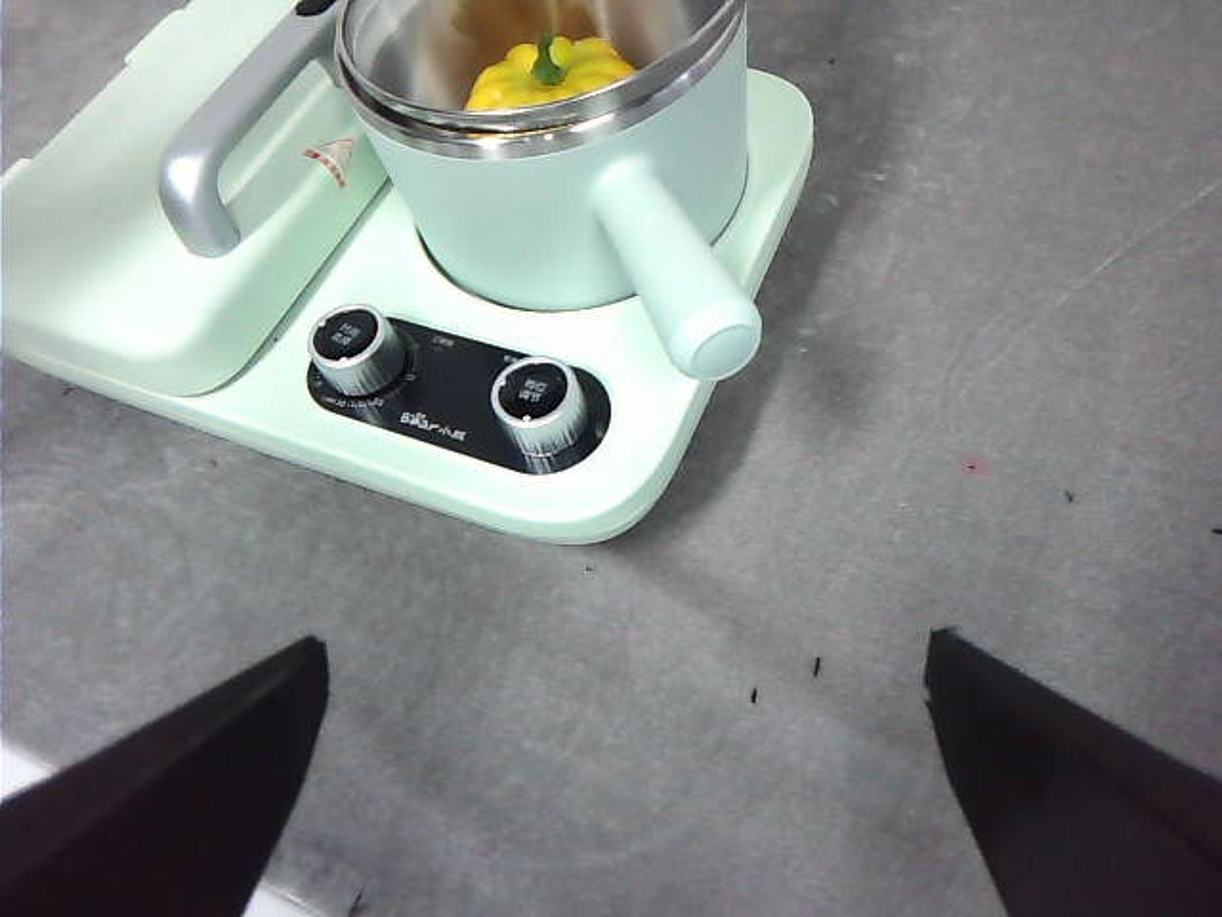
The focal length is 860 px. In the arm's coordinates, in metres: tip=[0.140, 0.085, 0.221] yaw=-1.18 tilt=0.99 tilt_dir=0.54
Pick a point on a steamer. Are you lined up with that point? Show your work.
Steamer: pixel (554, 191)
Where the gripper would land if it went straight down: (757, 887)
Offset right in the image ≈ -0.042 m
Offset up in the image ≈ 0.205 m
Image right, in the arm's axes = (cos(yaw), sin(yaw)) = (cos(-1.18), sin(-1.18)) = (0.381, -0.925)
Image up, in the arm's axes = (-sin(yaw), cos(yaw)) = (0.925, 0.381)
Move = offset right × image right + offset up × image up = -0.042 × (0.381, -0.925) + 0.205 × (0.925, 0.381) = (0.174, 0.117) m
Target = tip + move = (0.140, 0.085) + (0.174, 0.117) = (0.314, 0.202) m
Length of the move = √(0.174² + 0.117²) = 0.210 m
Lined up (within 0.02 m)? 0.210 ≥ 0.02, so no
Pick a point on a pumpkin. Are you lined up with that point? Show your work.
Pumpkin: pixel (545, 73)
Where the gripper would land if it went straight down: (757, 887)
Offset right in the image ≈ -0.052 m
Offset up in the image ≈ 0.288 m
Image right, in the arm's axes = (cos(yaw), sin(yaw)) = (cos(-1.18), sin(-1.18)) = (0.381, -0.925)
Image up, in the arm's axes = (-sin(yaw), cos(yaw)) = (0.925, 0.381)
Move = offset right × image right + offset up × image up = -0.052 × (0.381, -0.925) + 0.288 × (0.925, 0.381) = (0.247, 0.158) m
Target = tip + move = (0.140, 0.085) + (0.247, 0.158) = (0.387, 0.243) m
Length of the move = √(0.247² + 0.158²) = 0.293 m
Lined up (within 0.02 m)? 0.293 ≥ 0.02, so no
